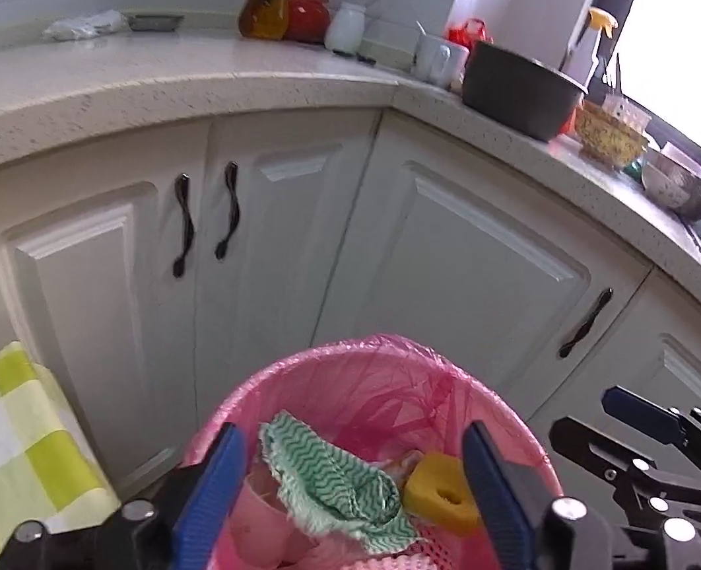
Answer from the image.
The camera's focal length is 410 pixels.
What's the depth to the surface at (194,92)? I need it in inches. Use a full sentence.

The distance between the lens and the surface at (194,92) is 11.8 inches.

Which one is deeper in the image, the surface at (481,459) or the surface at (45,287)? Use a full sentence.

Of the pair the surface at (45,287) and the surface at (481,459), the one farther out is the surface at (45,287).

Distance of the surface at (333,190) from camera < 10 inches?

No.

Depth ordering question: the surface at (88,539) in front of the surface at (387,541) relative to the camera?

Yes.

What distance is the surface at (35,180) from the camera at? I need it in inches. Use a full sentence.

The surface at (35,180) lies at roughly 9.6 inches from the camera.

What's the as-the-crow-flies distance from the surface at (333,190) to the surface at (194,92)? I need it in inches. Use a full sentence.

The distance of the surface at (333,190) from the surface at (194,92) is about 13.1 inches.

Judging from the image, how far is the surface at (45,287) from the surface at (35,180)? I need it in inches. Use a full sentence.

The distance of the surface at (45,287) from the surface at (35,180) is about 4.2 inches.

